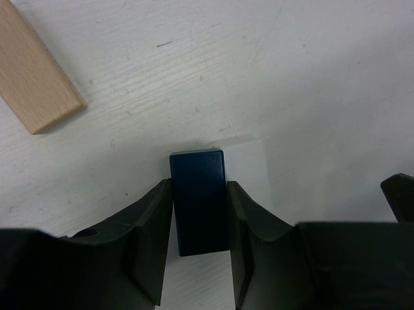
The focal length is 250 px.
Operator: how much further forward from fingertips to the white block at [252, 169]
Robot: 3.0 centimetres
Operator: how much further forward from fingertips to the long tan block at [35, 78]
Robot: 3.2 centimetres
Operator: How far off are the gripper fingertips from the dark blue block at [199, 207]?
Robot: 0.7 centimetres
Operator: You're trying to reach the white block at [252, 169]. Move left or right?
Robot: right
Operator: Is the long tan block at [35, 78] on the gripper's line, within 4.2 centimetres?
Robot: no
